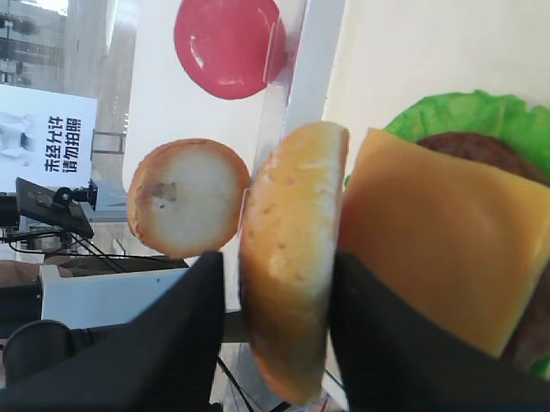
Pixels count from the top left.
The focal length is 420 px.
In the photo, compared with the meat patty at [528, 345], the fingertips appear higher.
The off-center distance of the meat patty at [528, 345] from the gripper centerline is 7.9 cm to the right.
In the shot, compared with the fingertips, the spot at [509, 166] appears higher.
